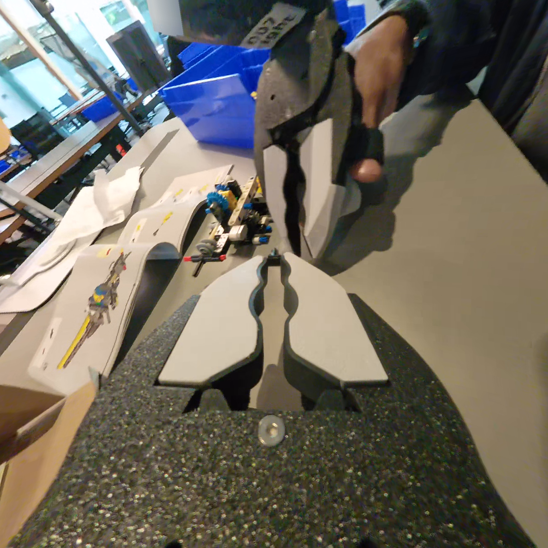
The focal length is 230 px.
Which is the closer of the two, the spot at pixel column 28, row 341 or the spot at pixel column 58, row 239?
spot at pixel column 28, row 341
Give me the depth of the spot at pixel column 480, row 130. Use mm. Leave out the unit.
225
Distance between the spot at pixel column 532, row 450 and the spot at pixel column 28, row 341 please
Use mm. Leave out the unit.
465
